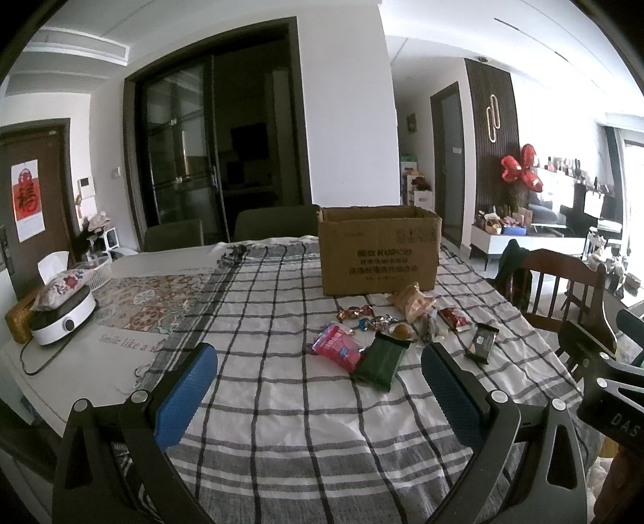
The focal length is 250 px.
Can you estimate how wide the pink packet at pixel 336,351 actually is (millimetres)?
About 64 mm across.
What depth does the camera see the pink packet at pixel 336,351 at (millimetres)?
It's about 313 mm away.
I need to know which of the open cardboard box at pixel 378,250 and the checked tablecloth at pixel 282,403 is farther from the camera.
The open cardboard box is deeper.
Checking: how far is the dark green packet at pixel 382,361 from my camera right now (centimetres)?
Estimated at 30.2 cm.
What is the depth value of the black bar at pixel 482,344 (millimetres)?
Roughly 300 mm from the viewpoint.
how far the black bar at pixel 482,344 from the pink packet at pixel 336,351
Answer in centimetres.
Roughly 22.0 cm.
